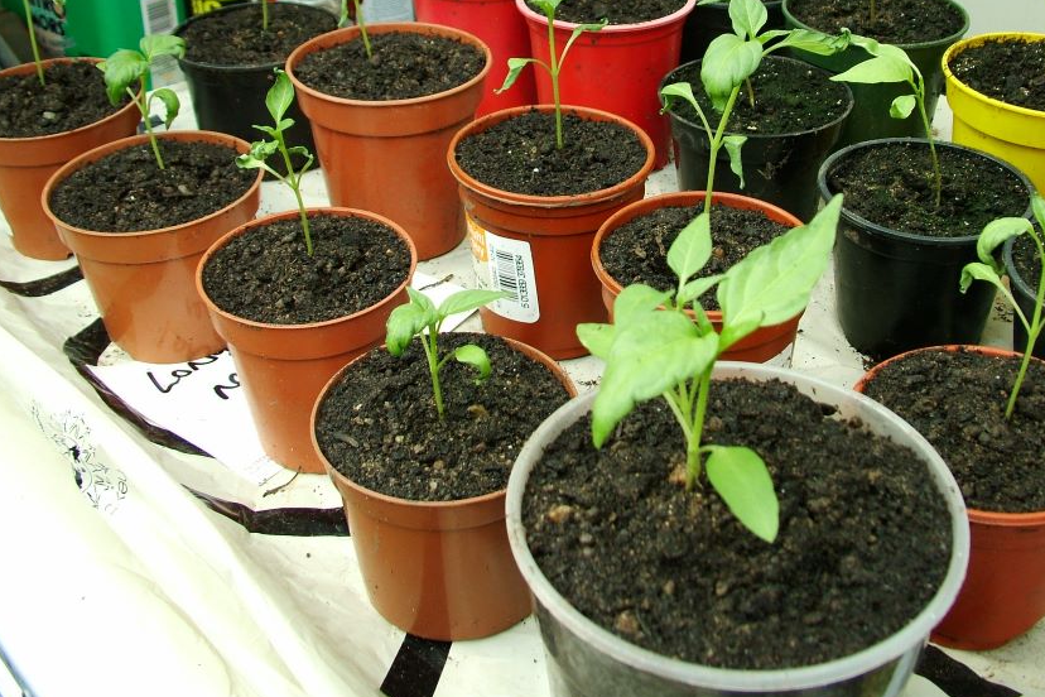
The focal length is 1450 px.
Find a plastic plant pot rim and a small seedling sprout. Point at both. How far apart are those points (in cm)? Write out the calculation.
Plastic plant pot rim: at (745, 674), depth ≈ 37.1 cm
Small seedling sprout: at (694, 347), depth ≈ 36.5 cm
Offset across the image ≈ 8.6 cm
Depth offset = 37.1 − 36.5 = 0.6 cm
Total distance = √(offset across the image² + depth offset²) = √(8.6² + 0.6²) = 8.6 cm
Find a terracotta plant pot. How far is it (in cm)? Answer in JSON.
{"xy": [1017, 547], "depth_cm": 45.4}
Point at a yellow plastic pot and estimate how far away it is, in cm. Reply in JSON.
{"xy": [1030, 130], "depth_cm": 62.8}
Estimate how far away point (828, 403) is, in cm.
47.0
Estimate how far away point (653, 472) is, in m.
0.435
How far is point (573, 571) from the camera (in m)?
0.410
